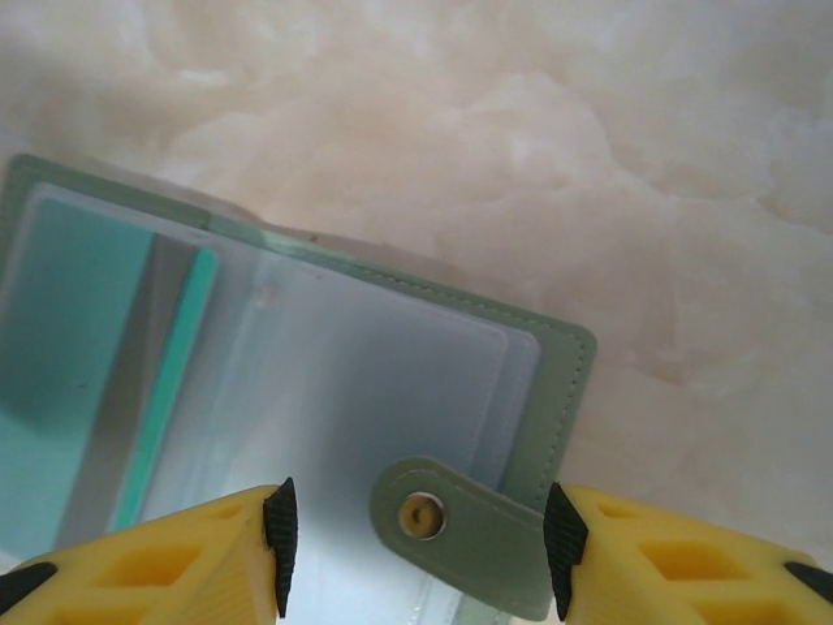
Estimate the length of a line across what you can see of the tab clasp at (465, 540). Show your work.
Physical size: about 2.2 cm
Opposite edges: (445, 582), (491, 490)
Apparent size = sqrt((491 - 445)^2 + (582 - 490)^2) = 103 px
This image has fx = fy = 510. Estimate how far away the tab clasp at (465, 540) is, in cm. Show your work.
Depth = focal length * physical size / apparent size = 510 * 2.2 / 103 = 10.9 cm
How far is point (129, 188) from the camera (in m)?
0.139
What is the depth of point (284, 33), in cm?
13.4
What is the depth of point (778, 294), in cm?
11.2
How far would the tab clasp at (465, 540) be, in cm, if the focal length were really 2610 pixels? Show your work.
Depth = focal length * physical size / apparent size = 2610 * 2.2 / 103 = 55.7 cm
